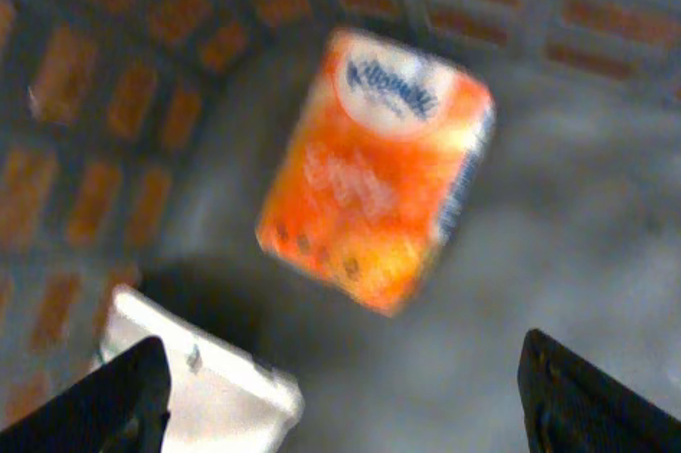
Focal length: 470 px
The distance from the fingertips to the orange packet seen at (392, 134) is 68 millimetres.
